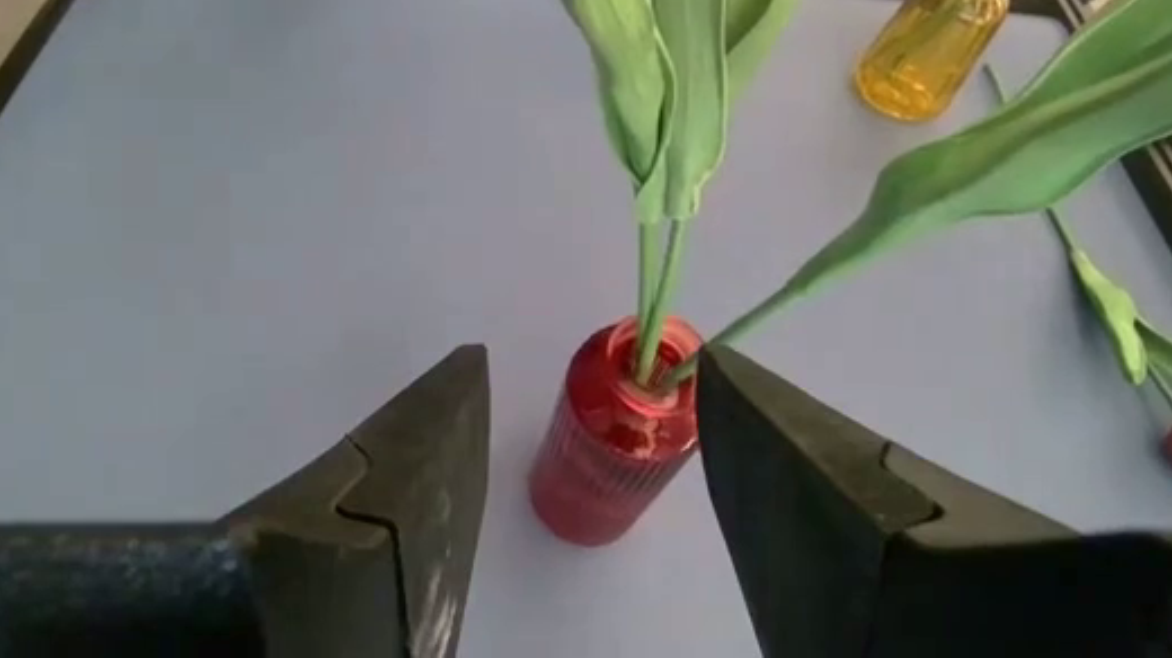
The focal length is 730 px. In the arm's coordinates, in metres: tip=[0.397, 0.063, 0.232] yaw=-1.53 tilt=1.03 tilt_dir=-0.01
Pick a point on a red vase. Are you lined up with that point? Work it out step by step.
Red vase: at (620, 442)
Going straight down, the gripper lands: below the image
Gap right in the image ~ 0.029 m
Gap up in the image ~ 0.043 m
Image right, in the arm's axes = (cos(yaw), sin(yaw)) = (cos(-1.53), sin(-1.53)) = (0.041, -0.999)
Image up, in the arm's axes = (-sin(yaw), cos(yaw)) = (0.999, 0.041)
Move = gap right * image right + gap up * image up = 0.029 * (0.041, -0.999) + 0.043 * (0.999, 0.041) = (0.044, -0.027) m
New position = tip + move = (0.397, 0.063) + (0.044, -0.027) = (0.441, 0.036) m
Distance to move = sqrt(0.044**2 + (-0.027)**2) = 0.052 m
Lined up (within 0.02 m)? 0.052 >= 0.02, so no
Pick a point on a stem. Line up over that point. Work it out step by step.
Stem: at (650, 323)
Going straight down, the gripper lands: below the image
Gap right in the image ~ 0.033 m
Gap up in the image ~ 0.063 m
Image right, in the arm's axes = (cos(yaw), sin(yaw)) = (cos(-1.53), sin(-1.53)) = (0.041, -0.999)
Image up, in the arm's axes = (-sin(yaw), cos(yaw)) = (0.999, 0.041)
Move = gap right * image right + gap up * image up = 0.033 * (0.041, -0.999) + 0.063 * (0.999, 0.041) = (0.064, -0.030) m
New position = tip + move = (0.397, 0.063) + (0.064, -0.030) = (0.461, 0.033) m
Distance to move = sqrt(0.064**2 + (-0.030)**2) = 0.071 m
Lined up to begin with (within 0.02 m)? 0.071 >= 0.02, so no
